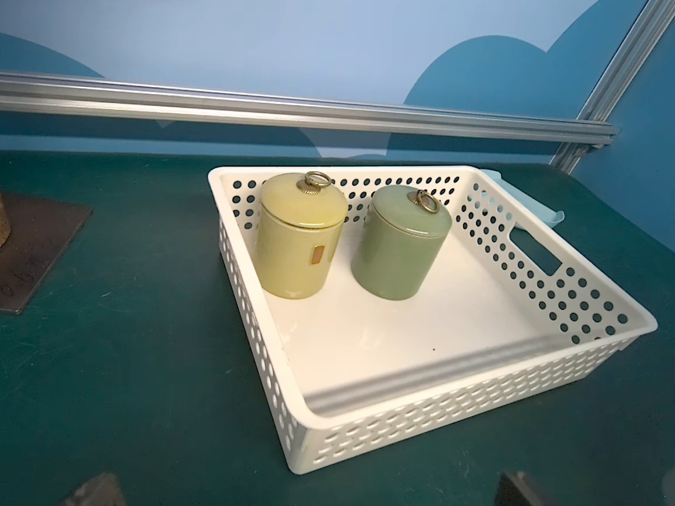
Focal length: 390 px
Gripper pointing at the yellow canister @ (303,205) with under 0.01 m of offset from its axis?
no

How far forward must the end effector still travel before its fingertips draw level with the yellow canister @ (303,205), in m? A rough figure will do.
0.25 m forward.

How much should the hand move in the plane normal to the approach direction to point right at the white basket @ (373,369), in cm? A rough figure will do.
Shift 5 cm right and 14 cm down.

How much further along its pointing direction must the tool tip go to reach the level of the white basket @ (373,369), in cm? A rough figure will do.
19 cm along the approach axis.

